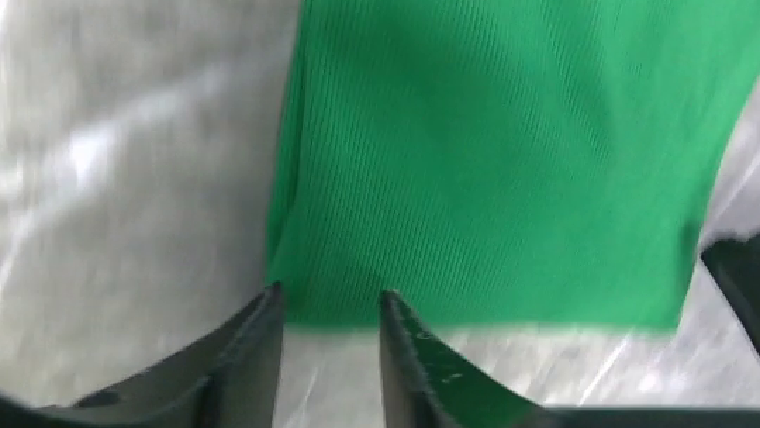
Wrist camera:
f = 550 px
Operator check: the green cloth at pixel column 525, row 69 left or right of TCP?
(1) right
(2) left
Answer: (1) right
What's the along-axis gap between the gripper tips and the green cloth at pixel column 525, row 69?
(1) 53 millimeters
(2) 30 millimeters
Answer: (1) 53 millimeters
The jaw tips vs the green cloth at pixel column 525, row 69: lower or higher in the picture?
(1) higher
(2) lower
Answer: (2) lower
